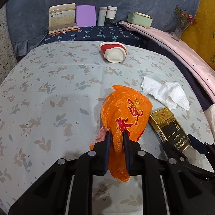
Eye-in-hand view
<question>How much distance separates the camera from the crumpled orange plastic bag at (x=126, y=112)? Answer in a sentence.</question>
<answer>Seen from the camera, the crumpled orange plastic bag at (x=126, y=112) lies at a depth of 0.127m.</answer>
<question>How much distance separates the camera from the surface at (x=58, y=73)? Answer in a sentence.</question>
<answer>Seen from the camera, the surface at (x=58, y=73) lies at a depth of 0.223m.</answer>
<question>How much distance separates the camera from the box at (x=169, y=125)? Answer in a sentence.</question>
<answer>Seen from the camera, the box at (x=169, y=125) lies at a depth of 0.156m.</answer>
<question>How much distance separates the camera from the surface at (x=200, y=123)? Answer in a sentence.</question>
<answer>Seen from the camera, the surface at (x=200, y=123) lies at a depth of 0.185m.</answer>
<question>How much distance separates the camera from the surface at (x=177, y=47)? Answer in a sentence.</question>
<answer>Seen from the camera, the surface at (x=177, y=47) lies at a depth of 0.486m.</answer>
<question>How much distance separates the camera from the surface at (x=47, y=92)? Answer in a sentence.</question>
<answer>Seen from the camera, the surface at (x=47, y=92) lies at a depth of 0.186m.</answer>
